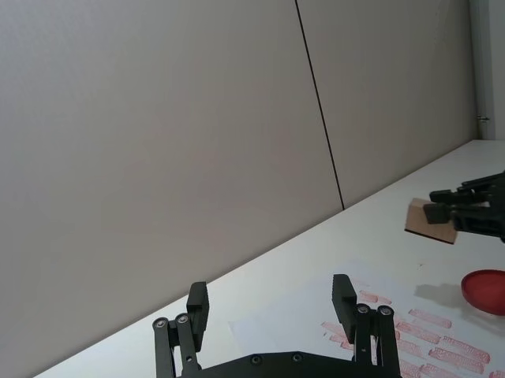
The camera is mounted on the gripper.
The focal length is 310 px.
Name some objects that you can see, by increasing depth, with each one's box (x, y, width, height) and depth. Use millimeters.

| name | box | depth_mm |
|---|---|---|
| white paper sheet | [230, 261, 275, 117] | 295 |
| red bowl | [462, 269, 43, 47] | 328 |

